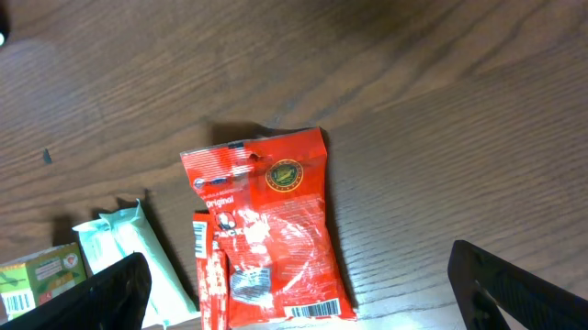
[request] 300 mm: is pixel (288, 159) farther than that from the camera?
a: No b: Yes
[reply] a
[request] In this photo, does pixel (198, 276) lie less than 700 mm from the point the shot was taken from?
a: Yes b: No
[reply] a
[request] Estimate depth: pixel (409, 259).
a: 239 mm b: 404 mm
[reply] a
[request] What's the depth to pixel (164, 89)?
a: 748 mm b: 1231 mm c: 455 mm d: 276 mm
[reply] d
[request] What's the 3D distance pixel (164, 89) to pixel (198, 276)?
a: 177 mm b: 354 mm
[reply] a
[request] What's the as-the-crow-flies distance from pixel (288, 159) to pixel (409, 259)?
a: 64 mm b: 126 mm
[reply] b
[request] Depth estimate for pixel (586, 212), please.
a: 208 mm b: 107 mm
[reply] a
